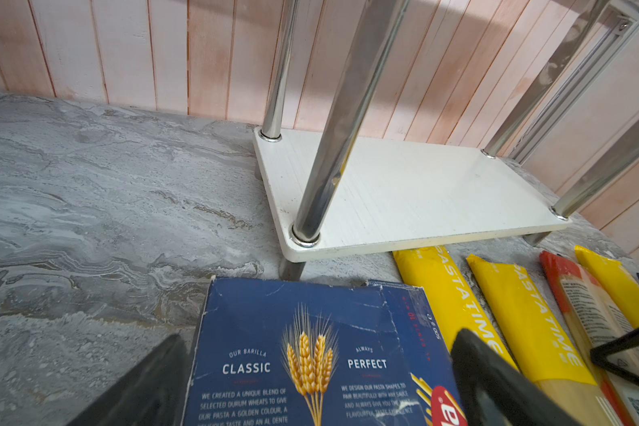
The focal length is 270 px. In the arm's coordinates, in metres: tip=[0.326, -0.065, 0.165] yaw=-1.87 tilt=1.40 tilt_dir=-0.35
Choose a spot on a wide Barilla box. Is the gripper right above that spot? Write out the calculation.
Wide Barilla box: pixel (309, 354)
Going straight down, the gripper lands at: (279, 418)
Gap right in the image ≈ 0.014 m
Gap up in the image ≈ 0.032 m
Image right, in the arm's axes = (cos(yaw), sin(yaw)) = (cos(-1.87), sin(-1.87)) = (-0.295, -0.956)
Image up, in the arm's axes = (-sin(yaw), cos(yaw)) = (0.956, -0.295)
Move = gap right · image right + gap up · image up = 0.014 · (-0.295, -0.956) + 0.032 · (0.956, -0.295) = (0.026, -0.023) m
Goal = tip + move = (0.326, -0.065) + (0.026, -0.023) = (0.352, -0.088) m
Length of the move = √(0.026² + (-0.023)²) = 0.035 m
Lined up (within 0.02 m)? 0.035 ≥ 0.02, so no
